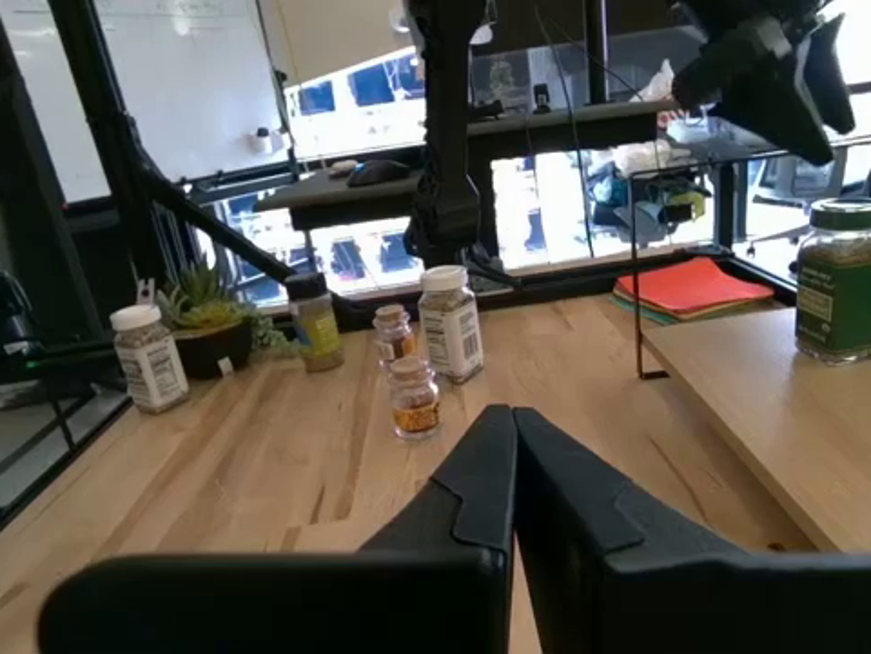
Q1. Would you say the green-lidded jar near (848,247) is less than 18 centimetres from the gripper's fingertips?
A1. no

